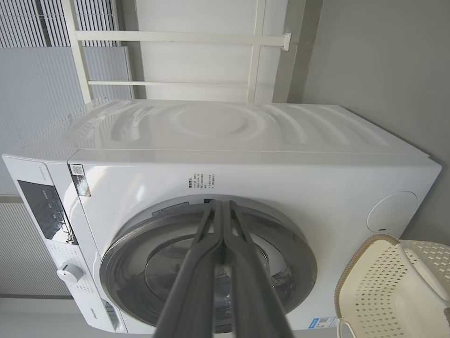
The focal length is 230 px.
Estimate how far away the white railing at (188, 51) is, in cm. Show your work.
Actual size: about 79.0 cm
Edge pixels: (72, 51), (259, 51)
Apparent size = 259 - 72 = 187 px
Distance = focal length * actual size / apparent size = 230 * 79.0 / 187 = 97.2 cm
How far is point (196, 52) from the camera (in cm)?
104.1
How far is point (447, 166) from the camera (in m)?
0.409
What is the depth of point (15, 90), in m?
1.078
